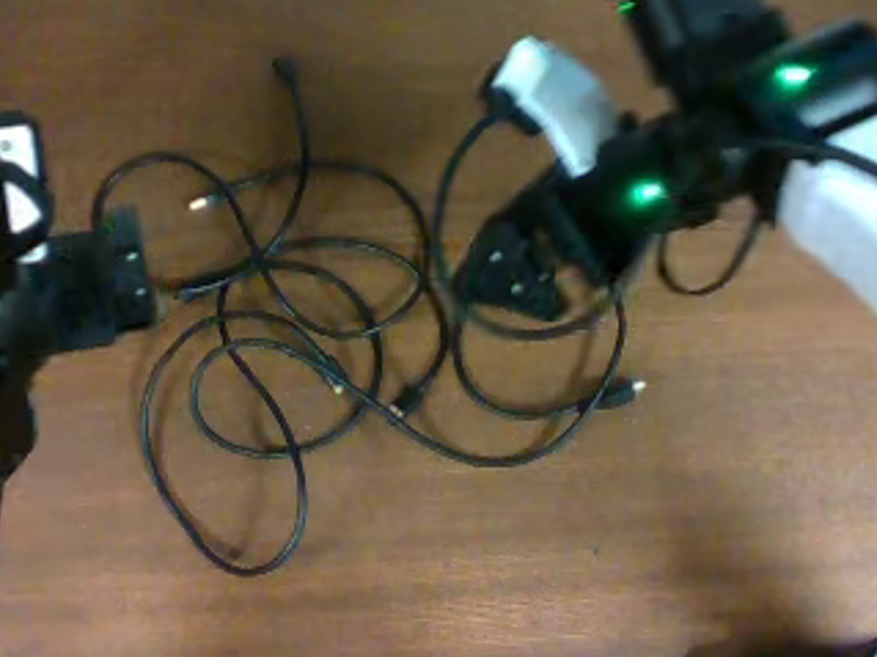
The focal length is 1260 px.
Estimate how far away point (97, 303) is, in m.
0.668
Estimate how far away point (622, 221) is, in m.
0.659
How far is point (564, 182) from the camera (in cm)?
65.4
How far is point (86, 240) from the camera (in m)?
0.656
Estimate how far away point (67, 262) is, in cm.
65.9
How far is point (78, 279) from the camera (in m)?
0.662
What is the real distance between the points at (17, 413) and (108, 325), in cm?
14.0
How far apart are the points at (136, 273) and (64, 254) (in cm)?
4.3
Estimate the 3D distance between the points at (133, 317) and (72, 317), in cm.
3.6
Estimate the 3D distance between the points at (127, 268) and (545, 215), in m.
0.228
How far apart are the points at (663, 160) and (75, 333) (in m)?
0.323
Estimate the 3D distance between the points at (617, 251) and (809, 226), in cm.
15.2
